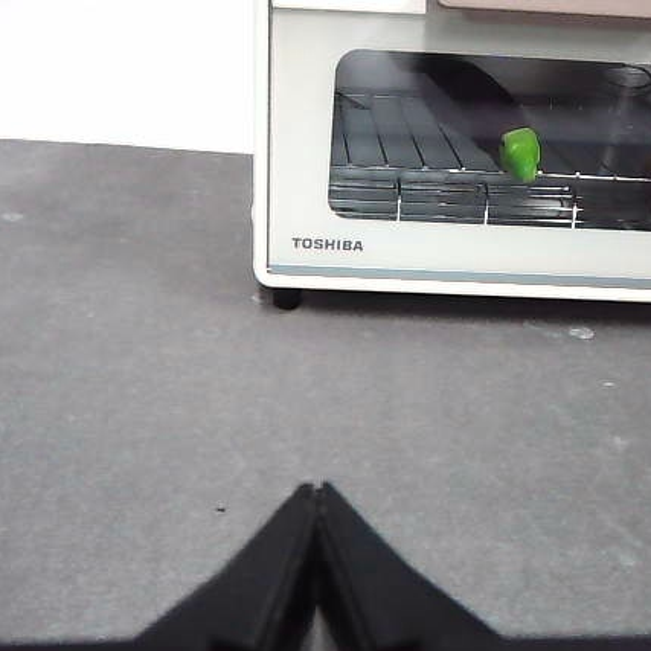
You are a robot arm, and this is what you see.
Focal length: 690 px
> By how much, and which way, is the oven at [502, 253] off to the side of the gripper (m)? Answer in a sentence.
It's 0.11 metres to the right.
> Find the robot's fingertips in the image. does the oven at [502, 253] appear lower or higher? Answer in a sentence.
The oven at [502, 253] is higher in the image.
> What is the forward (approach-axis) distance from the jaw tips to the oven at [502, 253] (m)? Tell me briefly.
0.30 metres forward.
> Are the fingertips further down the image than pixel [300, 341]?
Yes.
